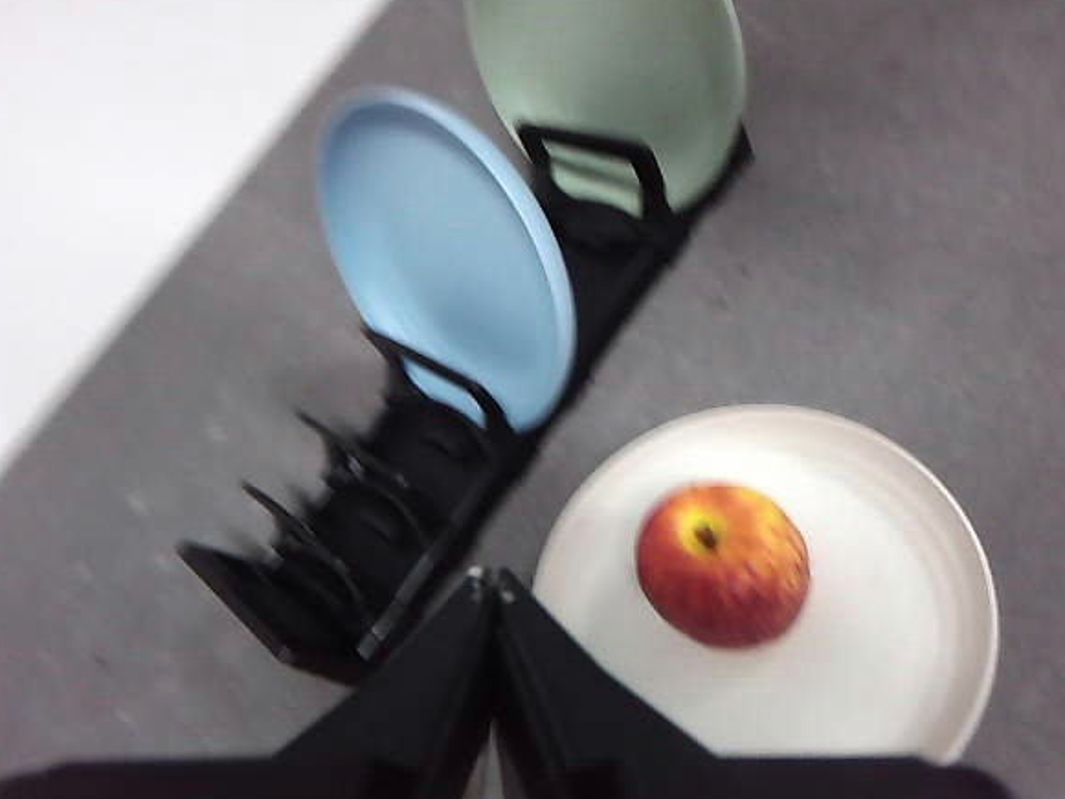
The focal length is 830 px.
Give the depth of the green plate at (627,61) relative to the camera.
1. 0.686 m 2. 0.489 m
2. 0.489 m
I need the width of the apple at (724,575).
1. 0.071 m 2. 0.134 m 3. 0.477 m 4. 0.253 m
1. 0.071 m
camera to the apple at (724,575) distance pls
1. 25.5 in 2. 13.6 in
2. 13.6 in
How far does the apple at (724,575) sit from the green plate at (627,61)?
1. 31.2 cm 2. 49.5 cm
1. 31.2 cm
